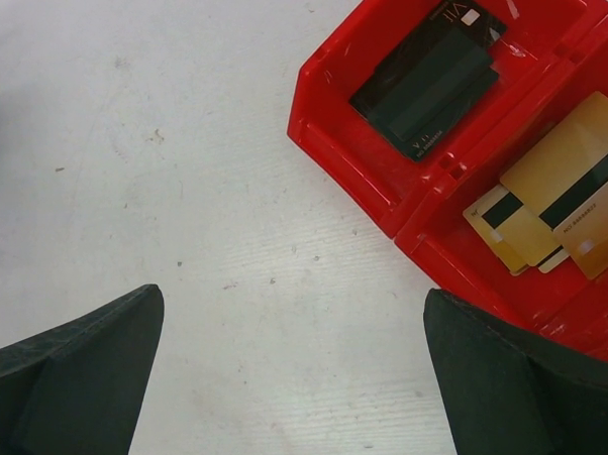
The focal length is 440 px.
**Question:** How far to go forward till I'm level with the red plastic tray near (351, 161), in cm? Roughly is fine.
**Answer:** Looks like 16 cm.

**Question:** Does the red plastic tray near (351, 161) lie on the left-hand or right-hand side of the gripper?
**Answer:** From what I can see, right.

